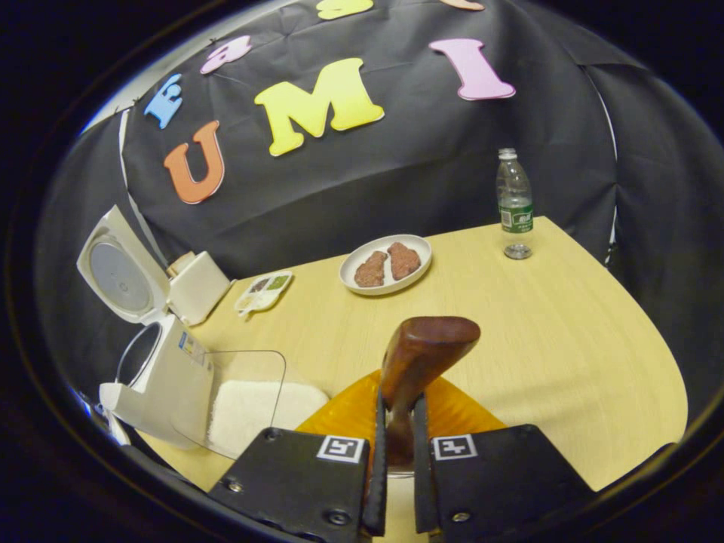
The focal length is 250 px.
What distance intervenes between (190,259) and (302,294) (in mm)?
457

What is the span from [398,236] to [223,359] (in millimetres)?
520

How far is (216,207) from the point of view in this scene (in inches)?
28.76

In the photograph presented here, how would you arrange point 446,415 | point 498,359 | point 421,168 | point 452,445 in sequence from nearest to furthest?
point 452,445, point 446,415, point 498,359, point 421,168

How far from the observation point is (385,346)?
33.7 centimetres

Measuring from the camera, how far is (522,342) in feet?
0.811

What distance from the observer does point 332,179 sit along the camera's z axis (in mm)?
644

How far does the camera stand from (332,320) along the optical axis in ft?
1.425

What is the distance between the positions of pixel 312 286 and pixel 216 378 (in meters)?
0.337

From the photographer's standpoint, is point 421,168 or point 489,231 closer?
point 489,231

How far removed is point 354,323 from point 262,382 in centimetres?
19.7

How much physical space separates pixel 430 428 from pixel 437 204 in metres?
0.650

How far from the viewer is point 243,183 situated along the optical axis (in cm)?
68.4

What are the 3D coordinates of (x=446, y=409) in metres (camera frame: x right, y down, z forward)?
(0.036, 0.072, 0.089)

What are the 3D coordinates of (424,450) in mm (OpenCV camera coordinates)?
(19, 72, 61)

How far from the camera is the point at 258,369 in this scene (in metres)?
0.378

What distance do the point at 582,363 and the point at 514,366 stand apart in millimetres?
92

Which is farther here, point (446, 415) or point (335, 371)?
point (335, 371)

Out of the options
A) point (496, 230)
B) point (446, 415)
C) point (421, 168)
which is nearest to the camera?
point (446, 415)

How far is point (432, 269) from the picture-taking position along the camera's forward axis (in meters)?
0.461

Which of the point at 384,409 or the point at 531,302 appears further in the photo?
the point at 531,302

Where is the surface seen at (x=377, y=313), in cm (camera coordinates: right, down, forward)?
(2.6, 8.1, 41.0)

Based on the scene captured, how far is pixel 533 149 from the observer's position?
47.6 centimetres
